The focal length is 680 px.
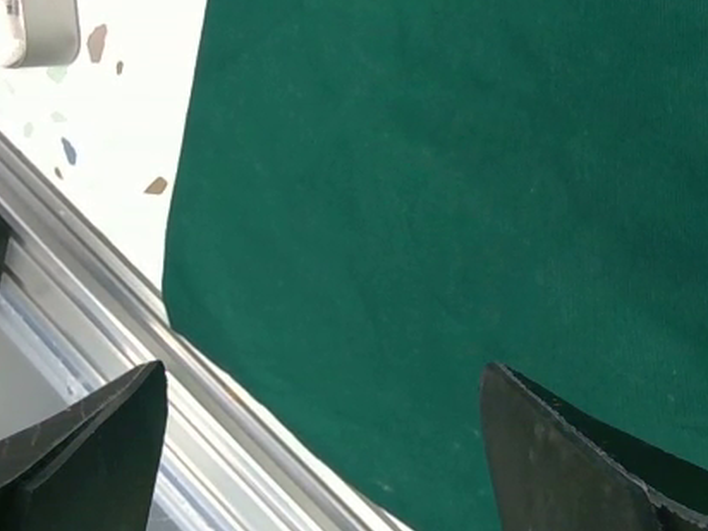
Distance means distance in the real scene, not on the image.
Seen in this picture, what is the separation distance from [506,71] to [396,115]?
42 millimetres

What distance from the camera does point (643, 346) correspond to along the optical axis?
218mm

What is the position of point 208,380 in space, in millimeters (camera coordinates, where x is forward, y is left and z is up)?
(349, 76, -60)

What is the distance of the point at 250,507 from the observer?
0.353 metres

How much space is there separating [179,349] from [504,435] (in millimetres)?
256

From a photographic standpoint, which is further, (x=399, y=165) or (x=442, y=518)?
(x=442, y=518)

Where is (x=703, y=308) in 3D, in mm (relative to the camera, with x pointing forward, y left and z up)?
(205, -105, -13)

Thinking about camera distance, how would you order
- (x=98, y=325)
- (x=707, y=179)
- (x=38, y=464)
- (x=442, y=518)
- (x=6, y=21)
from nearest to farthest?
(x=38, y=464) < (x=707, y=179) < (x=442, y=518) < (x=6, y=21) < (x=98, y=325)

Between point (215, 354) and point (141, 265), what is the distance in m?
0.063

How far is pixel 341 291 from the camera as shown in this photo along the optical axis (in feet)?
0.911

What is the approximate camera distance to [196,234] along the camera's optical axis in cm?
31.4

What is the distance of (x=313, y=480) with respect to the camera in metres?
0.325

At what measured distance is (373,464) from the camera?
294 millimetres

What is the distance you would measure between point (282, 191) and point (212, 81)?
0.182ft

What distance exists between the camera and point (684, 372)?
213 mm

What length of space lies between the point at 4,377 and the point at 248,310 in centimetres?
25.0

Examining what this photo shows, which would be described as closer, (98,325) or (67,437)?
(67,437)

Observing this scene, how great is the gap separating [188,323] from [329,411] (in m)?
0.088

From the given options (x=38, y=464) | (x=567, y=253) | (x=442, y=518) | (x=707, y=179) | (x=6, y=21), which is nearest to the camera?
(x=38, y=464)

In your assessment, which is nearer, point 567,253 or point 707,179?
point 707,179

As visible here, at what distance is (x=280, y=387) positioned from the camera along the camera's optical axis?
312 millimetres

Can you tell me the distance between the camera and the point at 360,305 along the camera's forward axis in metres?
0.275

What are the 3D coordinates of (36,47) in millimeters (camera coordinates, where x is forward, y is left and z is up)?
(313, 148, 102)
